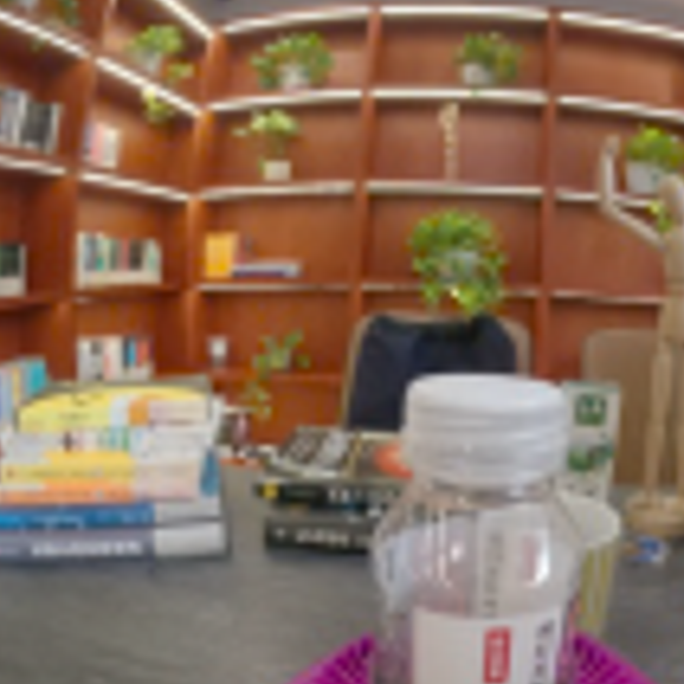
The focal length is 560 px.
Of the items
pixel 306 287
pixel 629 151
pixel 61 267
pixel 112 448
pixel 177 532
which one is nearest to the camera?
pixel 177 532

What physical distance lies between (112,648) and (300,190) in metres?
2.391

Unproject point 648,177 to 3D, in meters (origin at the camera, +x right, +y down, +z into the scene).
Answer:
(1.244, -0.735, 2.057)

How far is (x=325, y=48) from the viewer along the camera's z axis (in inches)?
92.14

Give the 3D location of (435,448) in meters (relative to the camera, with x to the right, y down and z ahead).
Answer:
(0.016, 0.019, 0.096)

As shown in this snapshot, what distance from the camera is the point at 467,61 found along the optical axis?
218.8cm

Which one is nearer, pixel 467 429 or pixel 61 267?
pixel 467 429

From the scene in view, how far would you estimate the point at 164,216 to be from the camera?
9.000 ft

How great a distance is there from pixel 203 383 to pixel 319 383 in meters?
2.114

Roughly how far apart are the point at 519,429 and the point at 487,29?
2.703 meters

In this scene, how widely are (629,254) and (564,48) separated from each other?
3.370 ft

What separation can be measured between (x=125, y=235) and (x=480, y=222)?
1.579 meters

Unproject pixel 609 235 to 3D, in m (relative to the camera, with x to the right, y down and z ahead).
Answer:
(1.158, -0.500, 2.273)

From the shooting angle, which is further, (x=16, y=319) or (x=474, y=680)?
(x=16, y=319)

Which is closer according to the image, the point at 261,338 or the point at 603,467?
the point at 603,467

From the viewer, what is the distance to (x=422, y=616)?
93 millimetres

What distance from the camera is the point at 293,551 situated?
1.435 feet

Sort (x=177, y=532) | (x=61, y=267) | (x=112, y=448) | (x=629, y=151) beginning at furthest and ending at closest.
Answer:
(x=629, y=151)
(x=61, y=267)
(x=112, y=448)
(x=177, y=532)

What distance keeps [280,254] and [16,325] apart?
1291 mm

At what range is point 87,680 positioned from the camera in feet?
0.849

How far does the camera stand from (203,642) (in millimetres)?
310

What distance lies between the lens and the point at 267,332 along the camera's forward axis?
2.744 metres

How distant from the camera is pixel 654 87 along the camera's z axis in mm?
2136
